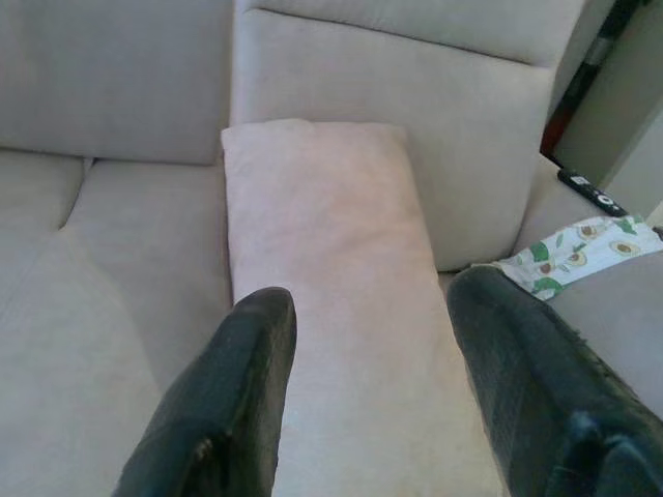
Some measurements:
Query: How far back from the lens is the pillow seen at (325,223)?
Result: 50.8 cm
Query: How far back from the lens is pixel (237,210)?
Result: 54.1 cm
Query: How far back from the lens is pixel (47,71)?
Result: 82.6 cm
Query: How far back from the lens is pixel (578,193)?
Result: 87.2 cm
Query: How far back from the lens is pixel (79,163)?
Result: 91.7 cm
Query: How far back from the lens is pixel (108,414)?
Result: 48.9 cm
